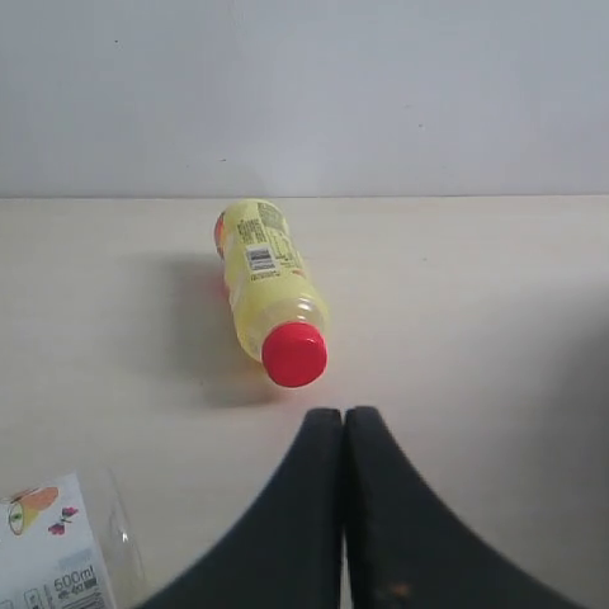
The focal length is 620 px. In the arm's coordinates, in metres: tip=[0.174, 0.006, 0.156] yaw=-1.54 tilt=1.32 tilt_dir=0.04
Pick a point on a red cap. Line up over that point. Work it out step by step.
Red cap: pixel (296, 354)
Where the gripper would land: below the image
Offset right in the image: about -0.022 m
Offset up in the image: about 0.203 m
Image right, in the arm's axes = (cos(yaw), sin(yaw)) = (cos(-1.54), sin(-1.54)) = (0.031, -1.000)
Image up, in the arm's axes = (-sin(yaw), cos(yaw)) = (1.000, 0.031)
Move = offset right * image right + offset up * image up = -0.022 * (0.031, -1.000) + 0.203 * (1.000, 0.031) = (0.202, 0.028) m
Goal = tip + move = (0.174, 0.006) + (0.202, 0.028) = (0.376, 0.034) m
Length of the move = sqrt(0.202^2 + 0.028^2) = 0.204 m
Lined up already (within 0.02 m)? 0.204 >= 0.02, so no
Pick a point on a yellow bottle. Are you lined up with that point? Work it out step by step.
Yellow bottle: pixel (261, 273)
Where the gripper would land: below the image
Offset right in the image: about -0.049 m
Offset up in the image: about 0.271 m
Image right, in the arm's axes = (cos(yaw), sin(yaw)) = (cos(-1.54), sin(-1.54)) = (0.031, -1.000)
Image up, in the arm's axes = (-sin(yaw), cos(yaw)) = (1.000, 0.031)
Move = offset right * image right + offset up * image up = -0.049 * (0.031, -1.000) + 0.271 * (1.000, 0.031) = (0.269, 0.057) m
Goal = tip + move = (0.174, 0.006) + (0.269, 0.057) = (0.443, 0.063) m
Length of the move = sqrt(0.269^2 + 0.057^2) = 0.275 m
Lined up (within 0.02 m)? 0.275 >= 0.02, so no
